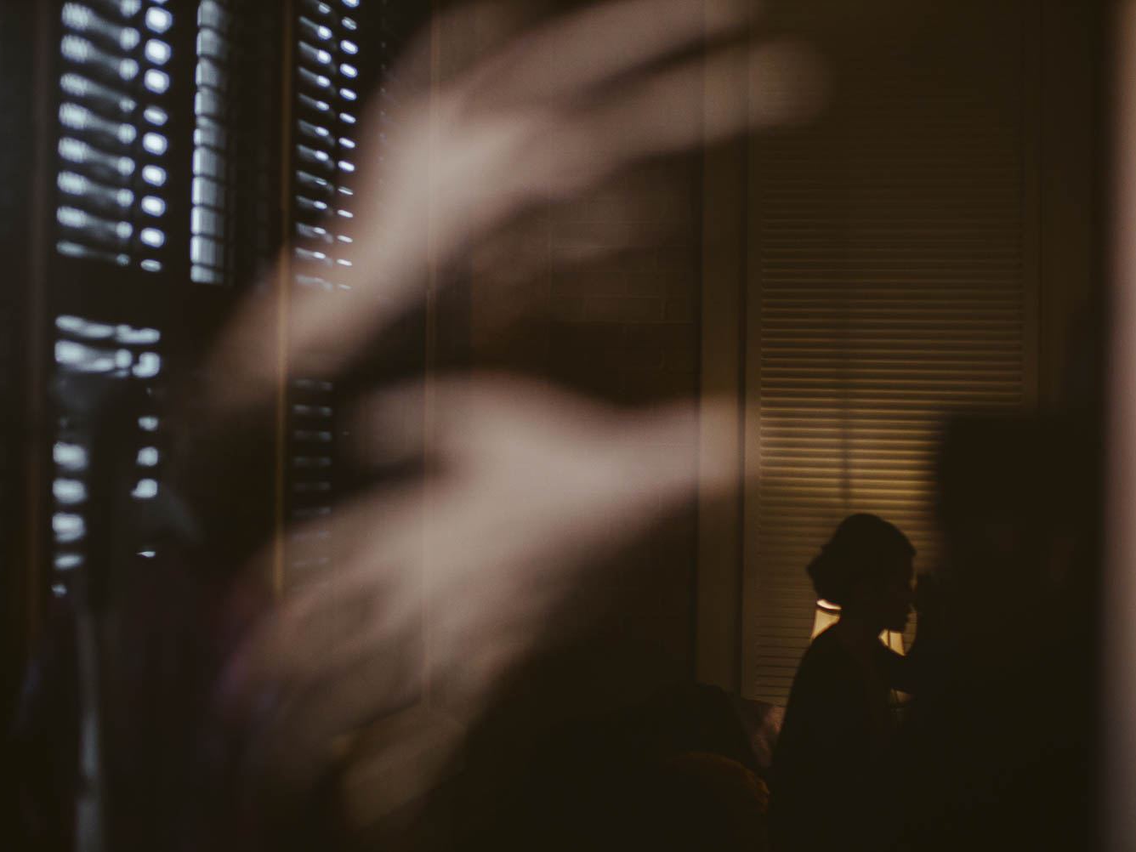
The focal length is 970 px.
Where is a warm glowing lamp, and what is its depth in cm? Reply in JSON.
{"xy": [833, 616], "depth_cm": 234.5}
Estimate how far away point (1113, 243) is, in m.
2.589
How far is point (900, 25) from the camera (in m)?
2.683
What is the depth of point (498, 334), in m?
2.557
